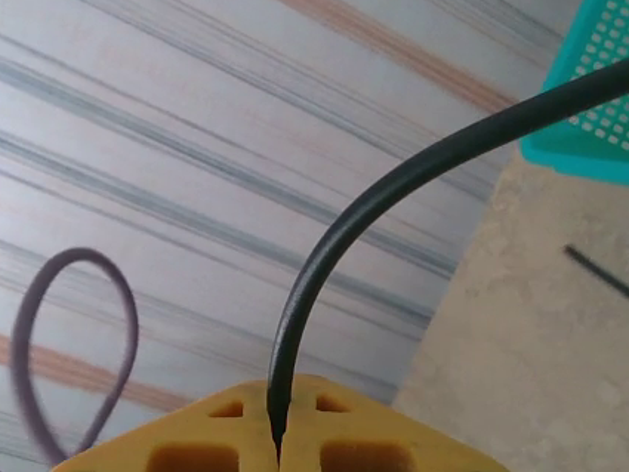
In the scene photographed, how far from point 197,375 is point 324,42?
1.455 feet

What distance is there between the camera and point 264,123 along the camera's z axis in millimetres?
695

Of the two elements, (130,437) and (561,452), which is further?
(561,452)

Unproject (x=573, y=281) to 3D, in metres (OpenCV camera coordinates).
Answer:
(0.242, 0.042, 0.564)

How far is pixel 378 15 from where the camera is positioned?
0.704 m

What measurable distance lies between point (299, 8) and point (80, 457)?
0.675 meters

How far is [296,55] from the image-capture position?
2.254 ft

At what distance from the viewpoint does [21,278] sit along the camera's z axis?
65.5 centimetres

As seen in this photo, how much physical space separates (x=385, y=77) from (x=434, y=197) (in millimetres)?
172

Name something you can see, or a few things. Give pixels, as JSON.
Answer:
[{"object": "black cable", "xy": [403, 178]}]

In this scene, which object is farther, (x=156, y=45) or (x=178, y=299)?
(x=178, y=299)

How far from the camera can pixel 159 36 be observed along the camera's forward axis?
0.637 meters

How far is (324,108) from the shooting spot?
0.712m

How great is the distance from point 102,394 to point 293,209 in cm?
32.7

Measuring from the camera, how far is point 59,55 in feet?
2.005

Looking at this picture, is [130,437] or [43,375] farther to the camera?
[43,375]

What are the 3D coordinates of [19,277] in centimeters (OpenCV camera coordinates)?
(-33.9, 4.8, 65.4)

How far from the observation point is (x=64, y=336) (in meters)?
0.685
